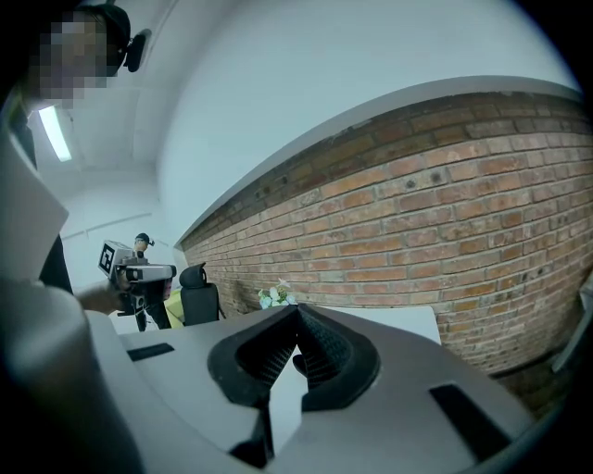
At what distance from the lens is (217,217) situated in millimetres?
1016

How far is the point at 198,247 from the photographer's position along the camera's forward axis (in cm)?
148.0

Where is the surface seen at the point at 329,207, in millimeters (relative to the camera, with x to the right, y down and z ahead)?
(123, -110, 525)

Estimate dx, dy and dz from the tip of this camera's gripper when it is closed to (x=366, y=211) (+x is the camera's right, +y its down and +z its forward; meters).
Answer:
(0.246, -0.140, 0.347)

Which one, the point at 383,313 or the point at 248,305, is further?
the point at 248,305

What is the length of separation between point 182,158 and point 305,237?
120.8 cm

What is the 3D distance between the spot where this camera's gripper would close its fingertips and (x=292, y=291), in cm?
69.6

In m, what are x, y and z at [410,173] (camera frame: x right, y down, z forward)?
(0.349, -0.195, 0.344)

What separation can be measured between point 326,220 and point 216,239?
101.5cm

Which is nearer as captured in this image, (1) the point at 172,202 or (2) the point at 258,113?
(2) the point at 258,113

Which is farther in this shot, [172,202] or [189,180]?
[172,202]

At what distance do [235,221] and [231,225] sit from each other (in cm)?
7.2

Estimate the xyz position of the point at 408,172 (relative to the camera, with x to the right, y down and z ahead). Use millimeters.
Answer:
(344, -199, 346)

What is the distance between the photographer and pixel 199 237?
136.6 cm

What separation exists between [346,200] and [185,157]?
1219 millimetres

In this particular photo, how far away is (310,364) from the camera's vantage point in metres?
0.08

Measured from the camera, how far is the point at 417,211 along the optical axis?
36.0 centimetres

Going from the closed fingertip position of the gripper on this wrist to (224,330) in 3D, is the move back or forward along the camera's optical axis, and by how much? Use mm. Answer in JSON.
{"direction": "back", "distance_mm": 46}

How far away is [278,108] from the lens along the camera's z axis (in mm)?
371

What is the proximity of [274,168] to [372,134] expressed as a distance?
16.75 inches

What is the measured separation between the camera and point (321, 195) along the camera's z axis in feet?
1.74

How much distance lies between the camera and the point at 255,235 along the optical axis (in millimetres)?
807

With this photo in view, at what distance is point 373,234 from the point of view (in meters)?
0.46

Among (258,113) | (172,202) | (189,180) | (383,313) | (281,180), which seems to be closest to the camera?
(258,113)

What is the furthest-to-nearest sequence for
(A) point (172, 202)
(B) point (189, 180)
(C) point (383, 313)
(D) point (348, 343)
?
(A) point (172, 202)
(B) point (189, 180)
(C) point (383, 313)
(D) point (348, 343)

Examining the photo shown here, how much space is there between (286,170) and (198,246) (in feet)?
4.91

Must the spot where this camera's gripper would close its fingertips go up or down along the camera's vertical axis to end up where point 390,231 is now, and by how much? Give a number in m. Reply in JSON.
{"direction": "up", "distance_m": 0.068}
